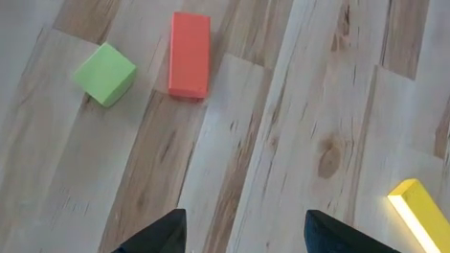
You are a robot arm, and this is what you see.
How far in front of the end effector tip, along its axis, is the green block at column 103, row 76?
12.7 centimetres
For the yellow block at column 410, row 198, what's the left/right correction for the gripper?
14.5 centimetres to the right
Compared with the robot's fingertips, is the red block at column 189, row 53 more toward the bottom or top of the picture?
top
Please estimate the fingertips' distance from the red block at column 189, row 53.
16.6 centimetres
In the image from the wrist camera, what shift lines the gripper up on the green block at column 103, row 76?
9.3 centimetres to the left and 4.4 centimetres up
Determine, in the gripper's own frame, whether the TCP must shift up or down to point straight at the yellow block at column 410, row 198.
down
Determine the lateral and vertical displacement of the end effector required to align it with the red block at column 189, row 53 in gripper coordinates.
3.6 centimetres to the left and 6.0 centimetres up
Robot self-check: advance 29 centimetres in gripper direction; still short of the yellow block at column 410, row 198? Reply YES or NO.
NO
